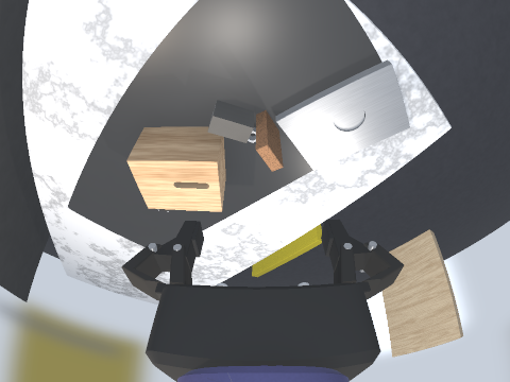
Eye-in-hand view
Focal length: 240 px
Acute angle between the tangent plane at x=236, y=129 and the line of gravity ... 89 degrees
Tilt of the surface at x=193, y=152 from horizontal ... 90 degrees
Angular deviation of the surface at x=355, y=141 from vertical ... 90 degrees
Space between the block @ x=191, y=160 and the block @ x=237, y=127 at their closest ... 1.4 centimeters
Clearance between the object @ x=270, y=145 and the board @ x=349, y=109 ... 0.6 centimeters
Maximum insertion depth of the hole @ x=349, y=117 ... 0.3 centimeters
